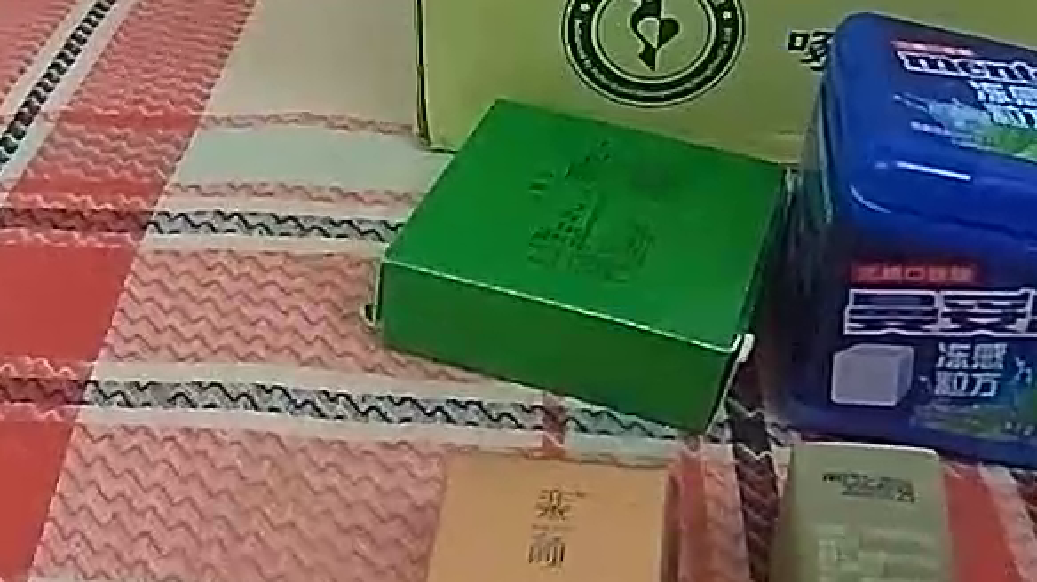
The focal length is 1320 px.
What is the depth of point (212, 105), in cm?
28.7
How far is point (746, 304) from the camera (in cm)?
21.4
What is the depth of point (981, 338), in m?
0.20
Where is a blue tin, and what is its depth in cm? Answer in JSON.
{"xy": [981, 231], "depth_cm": 18.7}
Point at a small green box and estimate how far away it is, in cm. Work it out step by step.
Pixel: (576, 256)
Edge pixels: (417, 209), (753, 305)
Apparent size = √((753 - 417)² + (305 - 209)²) = 349 px
Real size ≈ 6.1 cm
Distance = focal length × real size / apparent size = 1320 × 6.1 / 349 = 23.1 cm
